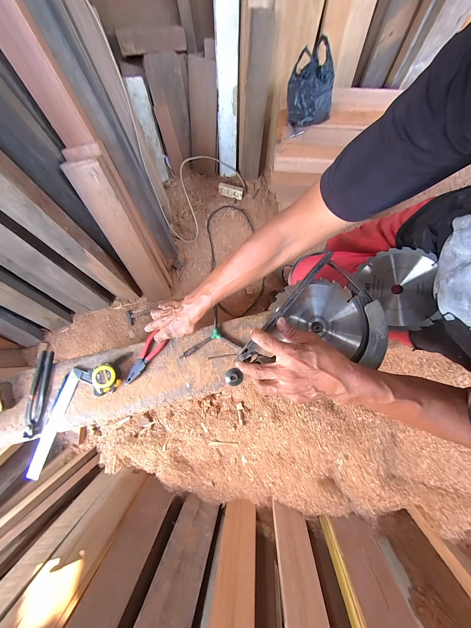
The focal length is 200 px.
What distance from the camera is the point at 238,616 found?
0.473 metres

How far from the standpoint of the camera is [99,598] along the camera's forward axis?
506 mm

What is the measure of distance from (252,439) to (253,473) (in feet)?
0.365

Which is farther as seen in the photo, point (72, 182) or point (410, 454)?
point (72, 182)

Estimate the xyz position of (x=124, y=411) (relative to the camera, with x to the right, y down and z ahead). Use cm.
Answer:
(-29.6, 25.9, 53.3)

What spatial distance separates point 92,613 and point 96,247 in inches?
44.13

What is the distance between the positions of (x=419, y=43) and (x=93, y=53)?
1.305m

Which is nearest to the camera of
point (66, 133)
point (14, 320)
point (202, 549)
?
point (202, 549)

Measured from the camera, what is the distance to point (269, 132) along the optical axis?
1162mm

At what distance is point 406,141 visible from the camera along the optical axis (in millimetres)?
176

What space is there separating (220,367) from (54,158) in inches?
34.93

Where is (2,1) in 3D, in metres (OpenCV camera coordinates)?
(-0.543, -0.728, 0.467)

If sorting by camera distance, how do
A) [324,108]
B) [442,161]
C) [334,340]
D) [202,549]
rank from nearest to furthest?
[442,161] < [334,340] < [202,549] < [324,108]

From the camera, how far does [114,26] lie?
2.948ft

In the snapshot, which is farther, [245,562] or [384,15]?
[384,15]

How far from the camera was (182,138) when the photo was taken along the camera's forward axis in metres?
1.186

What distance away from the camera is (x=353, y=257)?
19.57 inches

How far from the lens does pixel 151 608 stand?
19.27 inches

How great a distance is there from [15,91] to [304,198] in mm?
931

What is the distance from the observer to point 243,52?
37.10 inches

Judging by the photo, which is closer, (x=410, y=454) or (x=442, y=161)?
(x=442, y=161)

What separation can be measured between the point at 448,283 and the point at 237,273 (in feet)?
1.022

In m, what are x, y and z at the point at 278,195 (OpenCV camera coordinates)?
(0.228, -0.630, 1.065)
